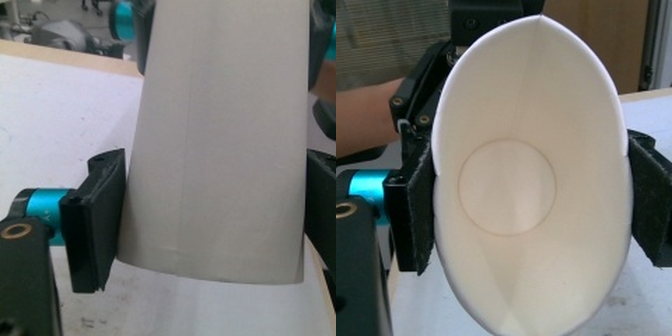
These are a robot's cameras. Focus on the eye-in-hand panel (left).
(1) Quick one: depth of the tapered wall seen at (217, 140) in cm? Digits only.
Solution: 9.0
(2) What's the depth of the spot at pixel (285, 58) in this frame in cm? Digits only.
Solution: 9.3
(3) How much farther off is the spot at pixel (55, 164) than the spot at pixel (255, 255) in cm? Digits only.
Solution: 21.8
(4) distance from camera to the spot at pixel (29, 115) in cm? Digits only.
Solution: 36.8
(5) I'd like the distance from the camera to the spot at pixel (175, 181). In cm, please. Digits only.
Solution: 9.0
(6) Would you say the spot at pixel (192, 172) or the spot at pixel (90, 314) is farther from the camera?
Solution: spot at pixel (90, 314)
(7) What's the 3D distance the tapered wall seen at (217, 140) to the spot at pixel (192, 172) in cm? Digits only.
Solution: 1.2
